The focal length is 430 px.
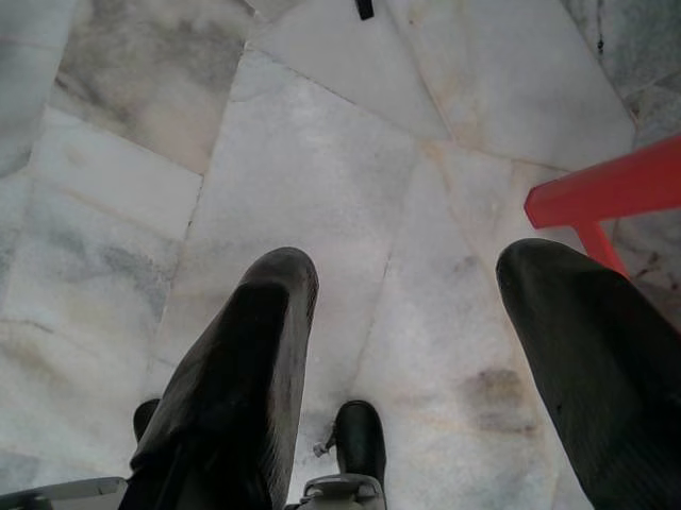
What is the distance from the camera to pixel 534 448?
63.8cm

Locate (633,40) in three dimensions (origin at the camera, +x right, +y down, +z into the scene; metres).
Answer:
(0.462, -0.331, 0.685)

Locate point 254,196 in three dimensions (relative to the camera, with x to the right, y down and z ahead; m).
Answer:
(-0.140, -0.085, 0.691)

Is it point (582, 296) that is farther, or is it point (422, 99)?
point (422, 99)

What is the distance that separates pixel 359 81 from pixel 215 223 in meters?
0.326

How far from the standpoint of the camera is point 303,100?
2.288 feet

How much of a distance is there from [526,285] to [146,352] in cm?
70.8

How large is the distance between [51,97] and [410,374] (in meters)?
0.753

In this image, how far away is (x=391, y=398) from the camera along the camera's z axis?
649 millimetres

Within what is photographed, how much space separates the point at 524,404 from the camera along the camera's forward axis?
641 mm

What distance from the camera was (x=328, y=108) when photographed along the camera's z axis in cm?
69.4

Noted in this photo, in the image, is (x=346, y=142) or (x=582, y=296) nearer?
(x=582, y=296)

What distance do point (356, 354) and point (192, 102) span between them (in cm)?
48.8

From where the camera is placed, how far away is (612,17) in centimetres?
68.9

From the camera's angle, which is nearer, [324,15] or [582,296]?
[582,296]

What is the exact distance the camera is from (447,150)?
67.8cm

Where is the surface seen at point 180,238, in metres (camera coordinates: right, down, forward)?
(-0.261, -0.017, 0.693)

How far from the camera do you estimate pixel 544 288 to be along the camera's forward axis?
0.264 ft

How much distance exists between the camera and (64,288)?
701 millimetres

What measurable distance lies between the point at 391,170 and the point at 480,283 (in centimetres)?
22.2

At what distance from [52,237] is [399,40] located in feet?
2.150
